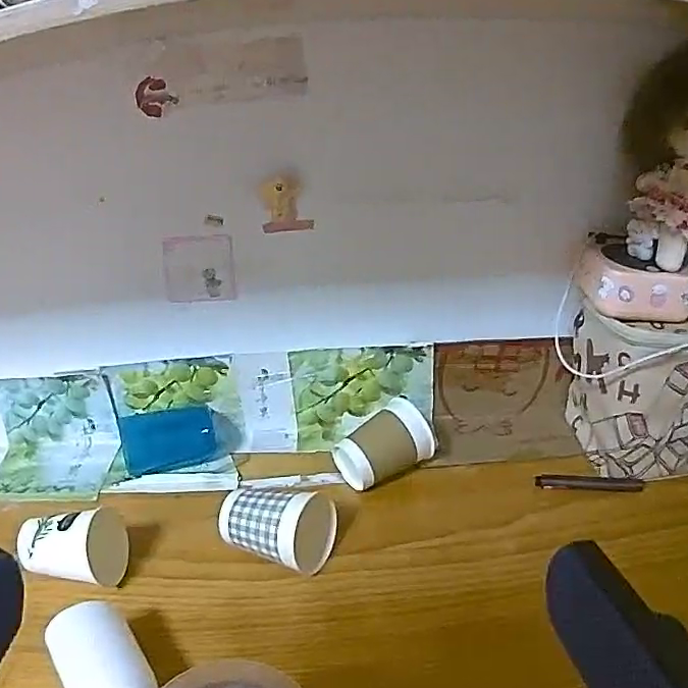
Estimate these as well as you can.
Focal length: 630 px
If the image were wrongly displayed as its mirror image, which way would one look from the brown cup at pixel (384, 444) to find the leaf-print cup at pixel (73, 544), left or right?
right
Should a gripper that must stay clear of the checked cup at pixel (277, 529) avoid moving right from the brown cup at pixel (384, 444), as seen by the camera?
no
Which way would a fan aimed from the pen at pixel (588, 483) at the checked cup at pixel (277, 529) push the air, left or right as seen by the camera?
left
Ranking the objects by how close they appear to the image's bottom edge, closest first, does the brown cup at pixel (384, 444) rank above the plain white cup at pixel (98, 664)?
no
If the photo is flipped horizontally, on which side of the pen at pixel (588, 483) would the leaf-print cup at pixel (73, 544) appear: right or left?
right
